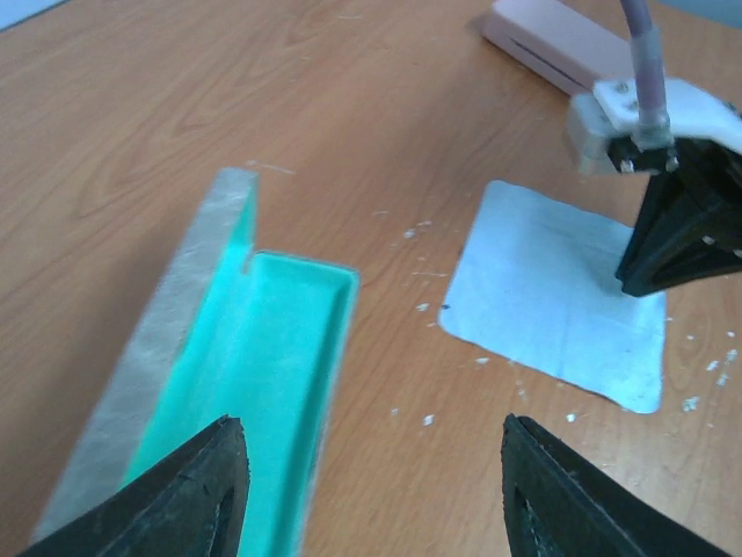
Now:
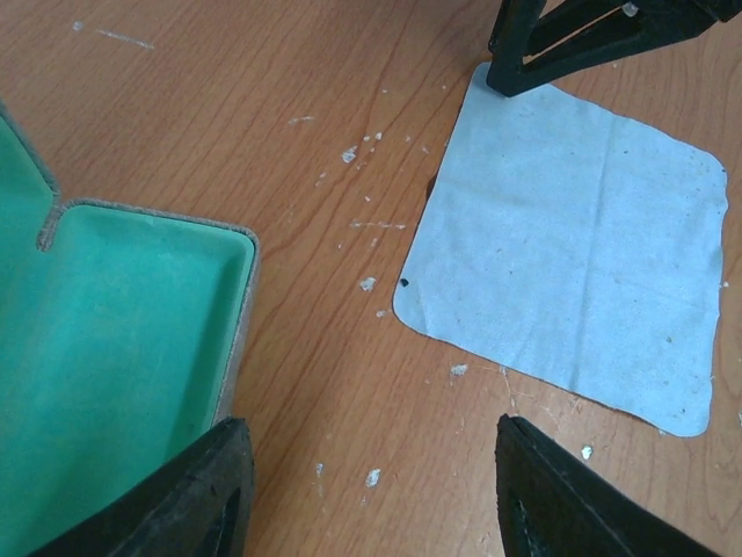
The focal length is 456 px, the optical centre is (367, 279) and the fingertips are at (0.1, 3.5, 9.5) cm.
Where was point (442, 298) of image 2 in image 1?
[470, 317]
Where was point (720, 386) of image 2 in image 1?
[668, 383]
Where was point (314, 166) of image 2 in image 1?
[388, 239]
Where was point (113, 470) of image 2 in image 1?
[271, 401]
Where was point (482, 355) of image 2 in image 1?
[498, 353]
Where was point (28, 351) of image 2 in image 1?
[228, 332]
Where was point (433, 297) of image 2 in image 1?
[464, 316]
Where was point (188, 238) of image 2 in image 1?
[318, 273]
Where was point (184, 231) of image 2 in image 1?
[316, 269]
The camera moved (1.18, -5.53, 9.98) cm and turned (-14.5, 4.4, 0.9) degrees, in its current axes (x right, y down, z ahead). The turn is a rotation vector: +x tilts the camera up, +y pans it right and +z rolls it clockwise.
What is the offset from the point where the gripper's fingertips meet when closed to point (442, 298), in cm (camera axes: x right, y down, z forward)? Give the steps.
Match in image 1: (470, 317)
Lens distortion: small
Corrected for the turn = (470, 317) rotated by (14.5, -4.4, -0.9) degrees = (434, 200)
Shift in y = 200 - 298 = -98 px
Pixels from centre = 200 - 279 = -79 px
Depth = (focal length * move down - pixels from centre * move ahead) / shift = (456 * (-5.53) - (-79) * 9.98) / (-98) = (-2521.68 - (-788.42)) / (-98) = -1733.26 / (-98) = 17.7 cm
Right of the camera = (x - centre x) * depth / focal length = (442 - 367) * 17.7 / 456 = 2.9 cm
Down from the camera = (y - centre y) * depth / focal length = (298 - 279) * 17.7 / 456 = 0.7 cm
From the fingertips = (right, down, depth) - fingertips = (2.9, 0.7, 17.7) - (0.1, 3.5, 9.5) = (2.8, -2.8, 8.2) cm
Between the fingers? no
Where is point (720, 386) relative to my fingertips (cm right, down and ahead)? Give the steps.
Match in image 1: (668, 383)
Lens distortion: small
Corrected for the turn = (668, 383) rotated by (14.5, -4.4, -0.9) degrees = (615, 260)
Shift in y = 260 - 386 = -126 px
Pixels from centre = 260 - 279 = -19 px
Depth = (focal length * move down - pixels from centre * move ahead) / shift = (456 * (-5.53) - (-19) * 9.98) / (-126) = (-2521.68 - (-189.62)) / (-126) = -2332.06 / (-126) = 18.5 cm
Right of the camera ≈ 14.6 cm
Down from the camera ≈ 4.4 cm
From the fingertips = (right, down, depth) - fingertips = (14.6, 4.4, 18.5) - (0.1, 3.5, 9.5) = (14.5, 0.9, 9.0) cm
Between the fingers? no
